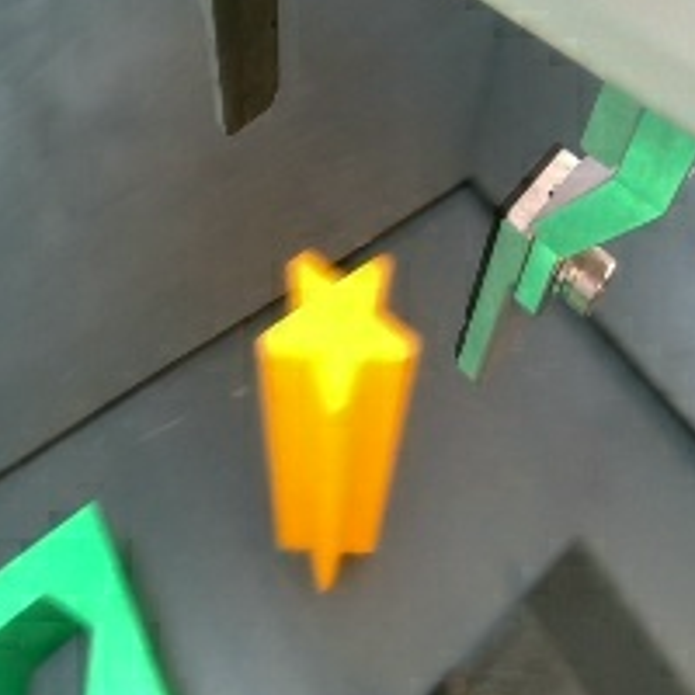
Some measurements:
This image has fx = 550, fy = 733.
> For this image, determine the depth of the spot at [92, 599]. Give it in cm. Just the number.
24.3
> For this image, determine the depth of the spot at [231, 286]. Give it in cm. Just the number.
36.3
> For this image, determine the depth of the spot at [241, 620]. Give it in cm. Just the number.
29.1
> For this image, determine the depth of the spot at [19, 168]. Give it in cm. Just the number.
29.6
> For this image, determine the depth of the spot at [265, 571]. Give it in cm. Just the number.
30.3
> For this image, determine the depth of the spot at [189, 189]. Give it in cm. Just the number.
34.2
